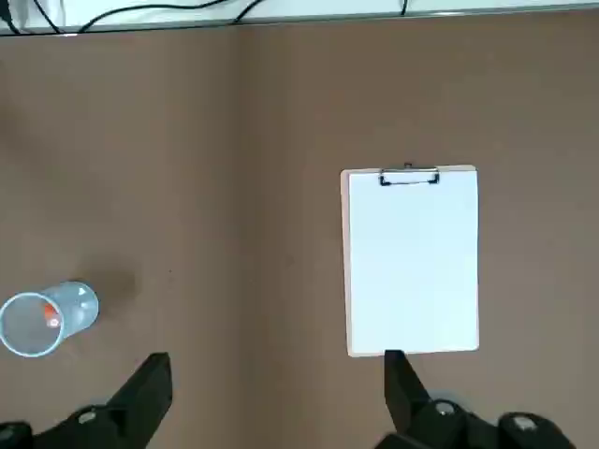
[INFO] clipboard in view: yes
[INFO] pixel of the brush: brush not found
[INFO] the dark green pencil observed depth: not found
